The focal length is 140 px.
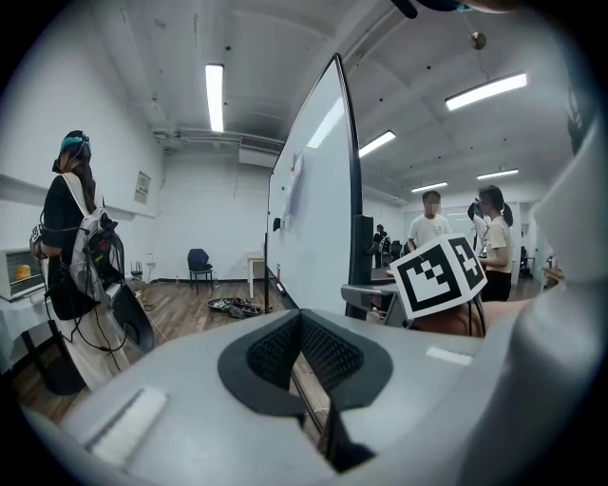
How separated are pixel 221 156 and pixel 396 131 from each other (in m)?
3.973

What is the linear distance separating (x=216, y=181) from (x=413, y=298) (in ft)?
11.852

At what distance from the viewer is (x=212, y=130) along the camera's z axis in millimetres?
1644

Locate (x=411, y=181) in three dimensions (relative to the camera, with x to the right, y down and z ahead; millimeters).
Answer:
(4294, -2349, 4594)

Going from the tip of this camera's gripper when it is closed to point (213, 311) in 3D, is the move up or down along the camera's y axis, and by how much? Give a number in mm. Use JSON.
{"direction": "down", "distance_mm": 907}

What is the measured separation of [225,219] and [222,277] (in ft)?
4.216

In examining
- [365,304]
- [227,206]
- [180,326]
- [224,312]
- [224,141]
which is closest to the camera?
[365,304]

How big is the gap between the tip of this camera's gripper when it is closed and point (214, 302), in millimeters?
2181

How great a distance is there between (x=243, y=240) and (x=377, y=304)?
325.9cm

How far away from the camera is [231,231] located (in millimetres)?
2974

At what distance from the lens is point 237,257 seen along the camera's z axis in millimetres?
3030

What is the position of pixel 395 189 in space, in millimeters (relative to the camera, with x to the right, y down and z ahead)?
(3489, -1954, 4646)

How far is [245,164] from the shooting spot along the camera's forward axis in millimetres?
3016

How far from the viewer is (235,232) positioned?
9.868ft

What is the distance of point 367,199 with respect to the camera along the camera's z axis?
4.407m

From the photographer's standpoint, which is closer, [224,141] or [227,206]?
[224,141]

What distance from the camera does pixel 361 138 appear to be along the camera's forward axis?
9.151ft

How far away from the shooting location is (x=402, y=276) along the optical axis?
4.80 inches

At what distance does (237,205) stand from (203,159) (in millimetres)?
1351

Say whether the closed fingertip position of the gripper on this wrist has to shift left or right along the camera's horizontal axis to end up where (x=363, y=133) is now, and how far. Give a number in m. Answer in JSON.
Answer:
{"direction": "right", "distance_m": 1.360}

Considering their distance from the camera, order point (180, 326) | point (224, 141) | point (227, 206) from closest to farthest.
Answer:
point (180, 326) → point (224, 141) → point (227, 206)

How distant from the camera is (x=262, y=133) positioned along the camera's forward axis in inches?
101.39

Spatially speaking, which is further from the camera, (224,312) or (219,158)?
(219,158)

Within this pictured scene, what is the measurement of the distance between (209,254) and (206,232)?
496 mm

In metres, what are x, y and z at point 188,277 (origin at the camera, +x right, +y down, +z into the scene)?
(-2.466, 0.789, 2.586)

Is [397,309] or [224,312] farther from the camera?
[224,312]

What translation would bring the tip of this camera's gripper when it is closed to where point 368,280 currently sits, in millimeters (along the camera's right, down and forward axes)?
(98, 10, 105)
